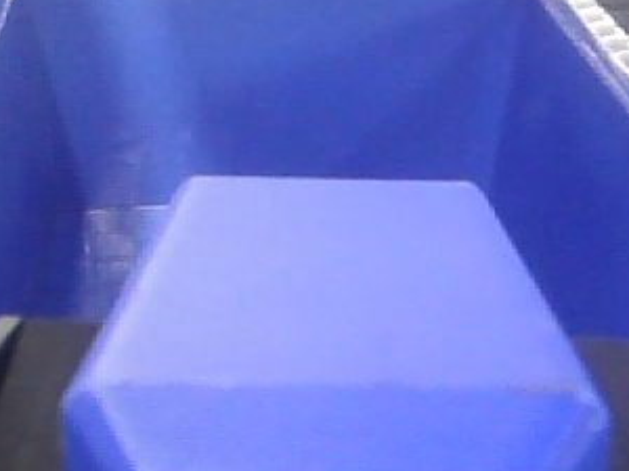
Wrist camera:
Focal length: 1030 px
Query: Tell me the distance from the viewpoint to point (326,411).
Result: 7.8cm
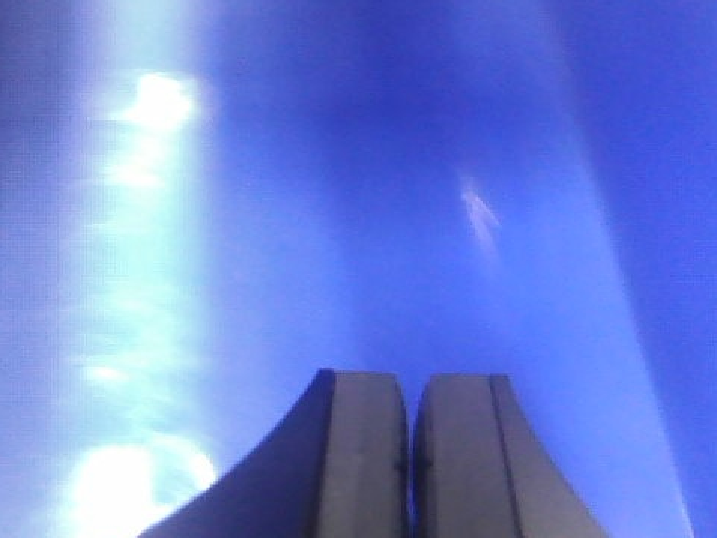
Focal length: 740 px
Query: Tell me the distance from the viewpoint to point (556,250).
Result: 35.5cm
